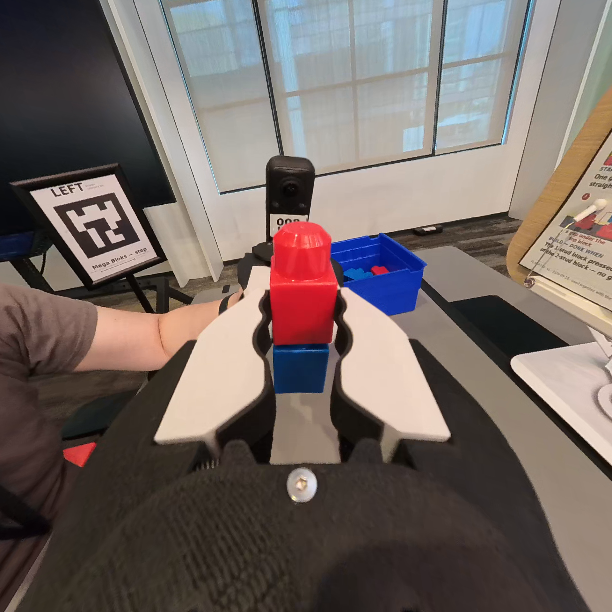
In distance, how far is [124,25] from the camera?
1.699 metres

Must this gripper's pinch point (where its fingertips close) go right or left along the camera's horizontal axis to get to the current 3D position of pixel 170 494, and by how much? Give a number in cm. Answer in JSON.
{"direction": "left", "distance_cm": 2.4}

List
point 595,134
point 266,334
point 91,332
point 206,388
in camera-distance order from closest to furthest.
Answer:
point 206,388, point 266,334, point 595,134, point 91,332

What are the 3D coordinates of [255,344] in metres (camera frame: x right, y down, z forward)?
(-0.018, 0.014, 0.094)

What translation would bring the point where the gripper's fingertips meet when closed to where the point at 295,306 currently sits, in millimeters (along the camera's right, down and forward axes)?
(-3, 7, -24)

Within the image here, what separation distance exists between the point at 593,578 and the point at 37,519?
538 millimetres

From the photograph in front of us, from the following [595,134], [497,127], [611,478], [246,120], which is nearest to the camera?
[611,478]

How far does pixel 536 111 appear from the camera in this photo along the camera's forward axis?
243.1cm

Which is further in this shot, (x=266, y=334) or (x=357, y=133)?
(x=357, y=133)

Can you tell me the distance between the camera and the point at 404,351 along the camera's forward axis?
8.8 cm

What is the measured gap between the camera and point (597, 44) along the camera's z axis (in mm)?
2056

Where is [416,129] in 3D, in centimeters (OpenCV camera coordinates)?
(109.0, -174.9, 254.1)

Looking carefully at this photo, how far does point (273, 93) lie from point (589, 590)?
305.3cm

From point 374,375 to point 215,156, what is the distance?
2992 mm

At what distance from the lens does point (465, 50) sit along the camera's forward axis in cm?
227.0

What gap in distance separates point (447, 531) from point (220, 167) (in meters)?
3.024

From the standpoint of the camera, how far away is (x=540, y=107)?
7.865 ft

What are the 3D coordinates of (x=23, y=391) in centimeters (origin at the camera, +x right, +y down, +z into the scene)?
(-36.4, 11.1, 33.1)

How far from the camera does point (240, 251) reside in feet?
9.576

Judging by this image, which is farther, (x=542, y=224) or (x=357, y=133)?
(x=357, y=133)

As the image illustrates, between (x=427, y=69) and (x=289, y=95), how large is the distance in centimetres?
127.2

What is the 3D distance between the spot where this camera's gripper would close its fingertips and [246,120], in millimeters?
2893

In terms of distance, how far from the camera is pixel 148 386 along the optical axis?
0.076m

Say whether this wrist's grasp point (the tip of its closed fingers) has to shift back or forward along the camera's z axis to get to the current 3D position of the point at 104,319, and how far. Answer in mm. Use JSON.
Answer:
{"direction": "forward", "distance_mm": 246}

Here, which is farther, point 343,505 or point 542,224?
point 542,224

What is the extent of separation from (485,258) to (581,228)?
7.570ft

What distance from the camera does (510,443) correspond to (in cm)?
28.4
